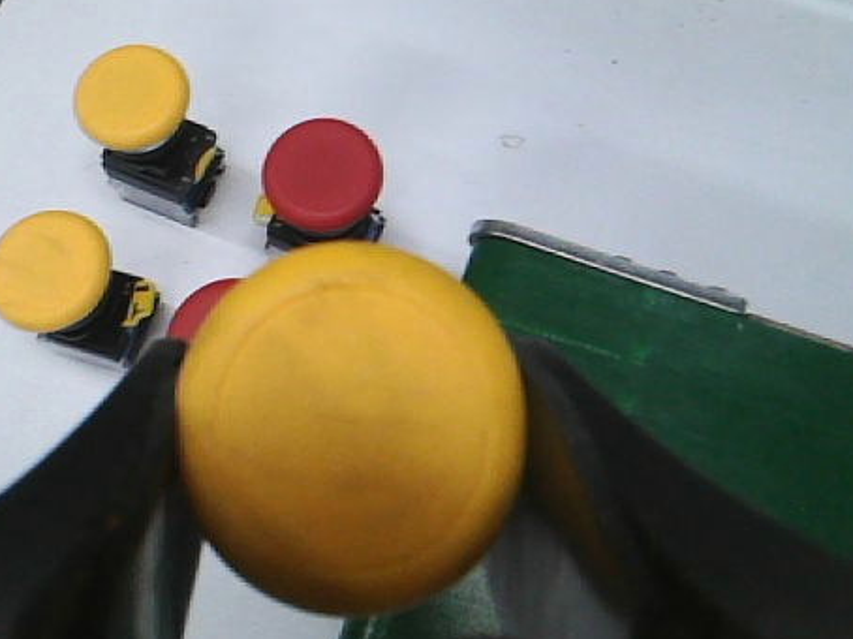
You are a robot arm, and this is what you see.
If the red button at <322, 177> and the yellow button at <352, 418> swapped places, would the red button at <322, 177> end up farther from the camera than it is now?
no
Does the yellow button at <352, 418> fail to be nearer the camera than the red button at <322, 177>?
no
